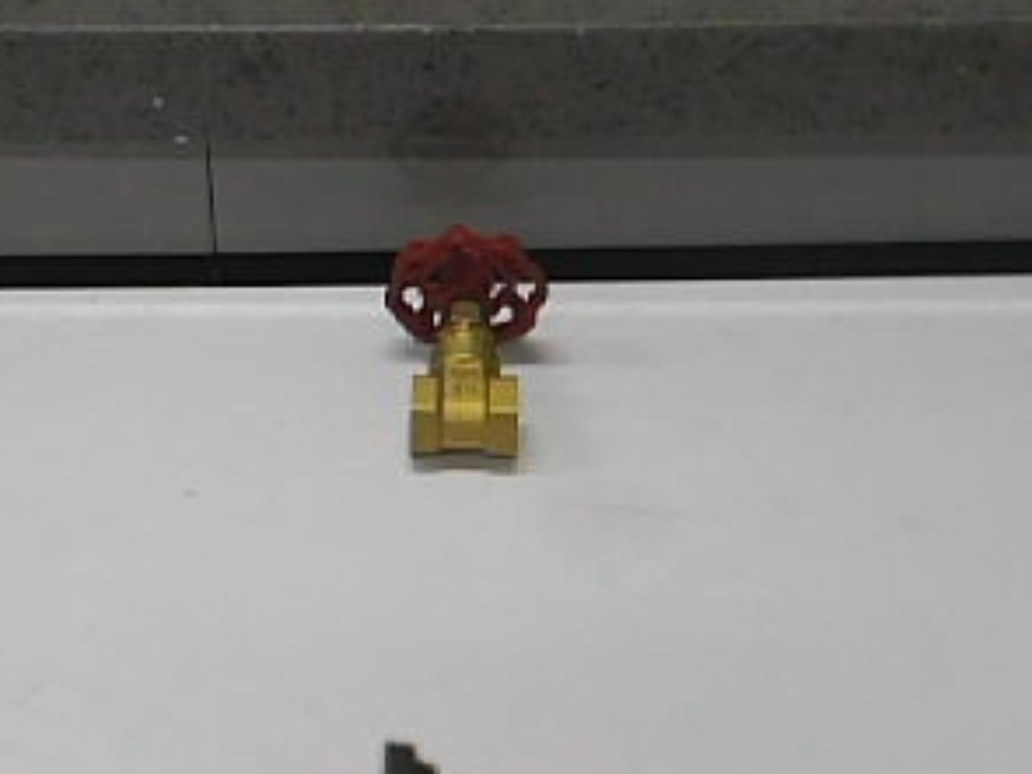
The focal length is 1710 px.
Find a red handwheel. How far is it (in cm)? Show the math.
Position in the image: (463, 274)
Opposite edges: (389, 286), (543, 279)
Span in the image = sqrt((543 - 389)**2 + (286 - 279)**2) = 154 px
True span ~ 5.1 cm
Distance = focal length * true span / span in the image = 1710 * 5.1 / 154 = 56.6 cm
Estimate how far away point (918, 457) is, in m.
0.534
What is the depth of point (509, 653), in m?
0.473
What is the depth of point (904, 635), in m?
0.473
